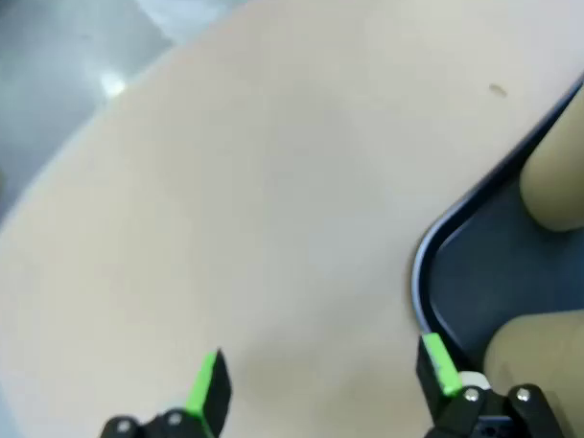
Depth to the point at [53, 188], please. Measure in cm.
Around 30.7 centimetres
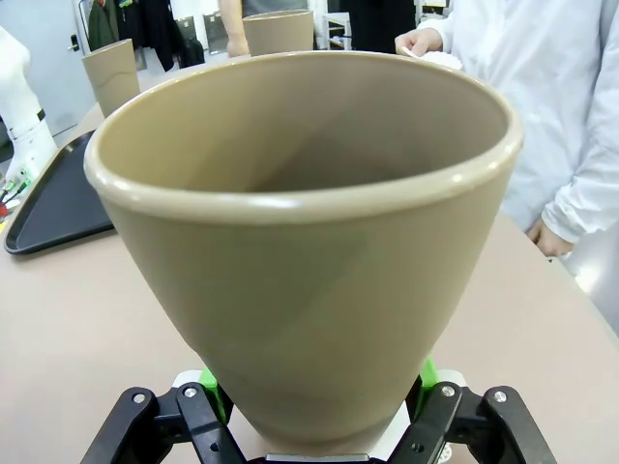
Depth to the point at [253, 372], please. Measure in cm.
Around 7.5 centimetres
